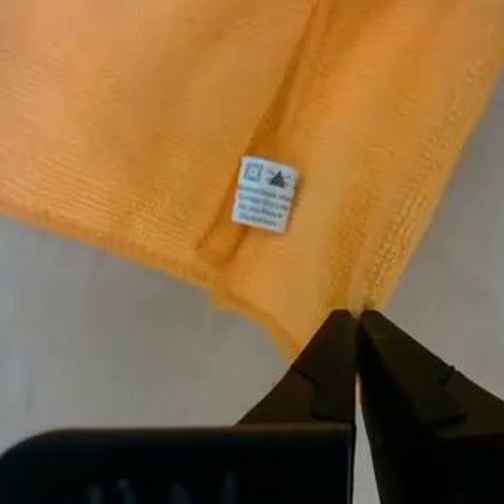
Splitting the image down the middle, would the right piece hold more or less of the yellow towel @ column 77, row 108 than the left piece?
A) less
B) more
A
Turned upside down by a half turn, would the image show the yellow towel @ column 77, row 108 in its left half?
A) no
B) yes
A
